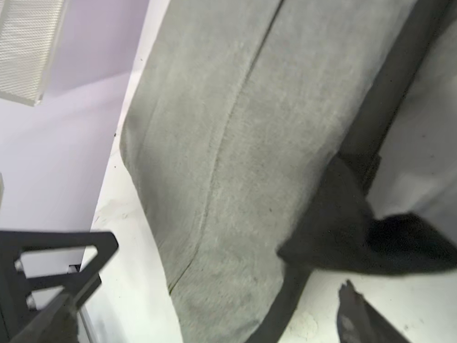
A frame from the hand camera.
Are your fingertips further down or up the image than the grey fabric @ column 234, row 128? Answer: Down
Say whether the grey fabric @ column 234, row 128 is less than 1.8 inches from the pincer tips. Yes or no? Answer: No
